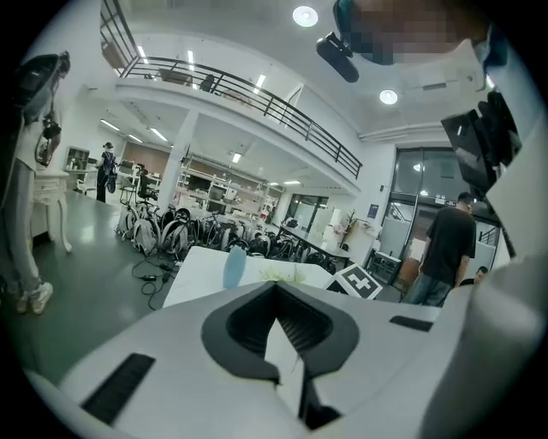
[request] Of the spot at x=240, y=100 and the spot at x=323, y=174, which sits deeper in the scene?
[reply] The spot at x=323, y=174 is deeper.
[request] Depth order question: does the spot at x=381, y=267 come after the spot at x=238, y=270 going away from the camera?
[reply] Yes
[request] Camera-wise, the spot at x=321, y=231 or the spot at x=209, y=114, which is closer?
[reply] It looks like the spot at x=209, y=114 is nearer.
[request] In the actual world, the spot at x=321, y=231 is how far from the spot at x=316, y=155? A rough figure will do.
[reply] Close to 2.8 m.
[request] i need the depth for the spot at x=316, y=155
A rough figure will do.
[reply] Roughly 3.0 m.
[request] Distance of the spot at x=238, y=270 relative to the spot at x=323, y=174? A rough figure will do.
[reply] roughly 3.7 m
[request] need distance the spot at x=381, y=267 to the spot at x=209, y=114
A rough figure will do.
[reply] Approximately 5.7 m.
